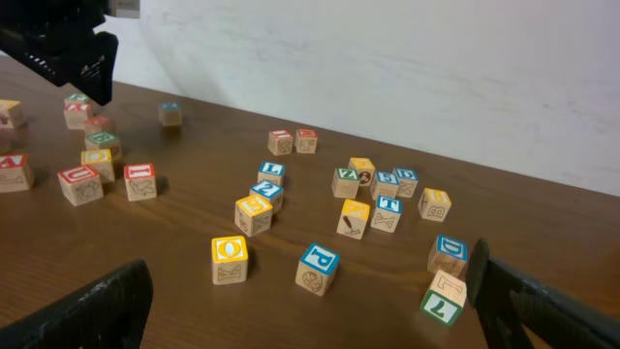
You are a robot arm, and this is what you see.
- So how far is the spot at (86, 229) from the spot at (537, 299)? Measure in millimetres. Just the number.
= 365
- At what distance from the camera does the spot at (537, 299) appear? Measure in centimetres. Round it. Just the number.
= 7
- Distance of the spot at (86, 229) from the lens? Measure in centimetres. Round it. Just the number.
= 31
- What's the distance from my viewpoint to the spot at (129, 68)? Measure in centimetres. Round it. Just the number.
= 65
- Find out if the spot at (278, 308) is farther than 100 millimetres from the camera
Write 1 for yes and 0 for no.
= 1
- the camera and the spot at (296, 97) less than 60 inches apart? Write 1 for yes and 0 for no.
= 1
